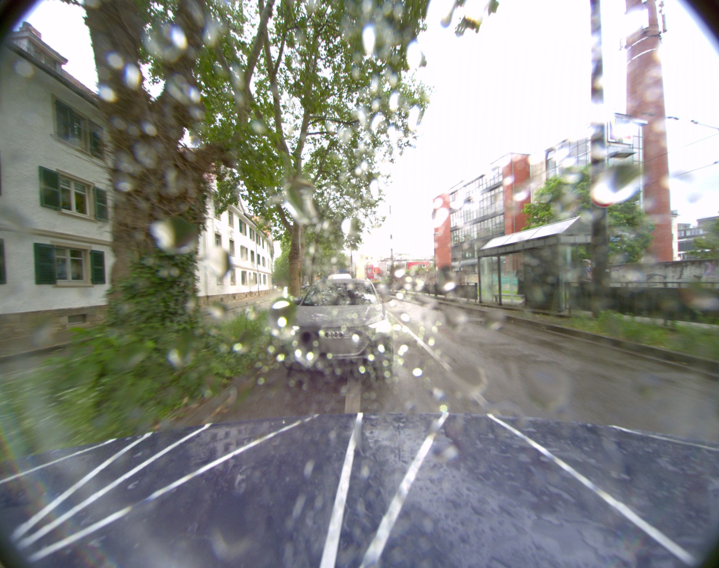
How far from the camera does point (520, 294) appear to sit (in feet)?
34.2

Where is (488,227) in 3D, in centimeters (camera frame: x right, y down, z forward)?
(1899, -890, 3769)

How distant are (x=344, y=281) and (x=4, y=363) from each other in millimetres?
20560

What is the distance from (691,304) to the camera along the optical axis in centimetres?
536

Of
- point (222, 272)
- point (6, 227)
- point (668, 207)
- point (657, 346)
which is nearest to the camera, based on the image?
point (657, 346)

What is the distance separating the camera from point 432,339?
7093mm

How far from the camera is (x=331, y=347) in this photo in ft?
11.3

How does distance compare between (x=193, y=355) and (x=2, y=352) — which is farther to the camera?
(x=2, y=352)

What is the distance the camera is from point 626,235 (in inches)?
1040

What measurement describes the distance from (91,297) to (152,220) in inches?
479

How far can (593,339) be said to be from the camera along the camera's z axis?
5940 millimetres

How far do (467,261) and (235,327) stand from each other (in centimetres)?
4165

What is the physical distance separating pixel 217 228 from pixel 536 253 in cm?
2361

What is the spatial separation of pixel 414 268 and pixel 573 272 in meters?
52.0

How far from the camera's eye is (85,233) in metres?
11.1

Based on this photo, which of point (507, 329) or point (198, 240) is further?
point (507, 329)

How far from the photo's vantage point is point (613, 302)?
22.0 feet

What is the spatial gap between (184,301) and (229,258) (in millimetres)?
23774

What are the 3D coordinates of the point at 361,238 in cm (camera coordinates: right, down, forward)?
(6, -423, 2207)

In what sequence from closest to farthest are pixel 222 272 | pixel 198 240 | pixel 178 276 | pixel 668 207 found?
pixel 178 276 → pixel 198 240 → pixel 222 272 → pixel 668 207

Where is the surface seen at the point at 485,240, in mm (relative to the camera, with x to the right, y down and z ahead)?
(18777, -6971, 37939)

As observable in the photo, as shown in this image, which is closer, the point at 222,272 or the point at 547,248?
the point at 547,248

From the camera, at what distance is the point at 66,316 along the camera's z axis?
33.2ft
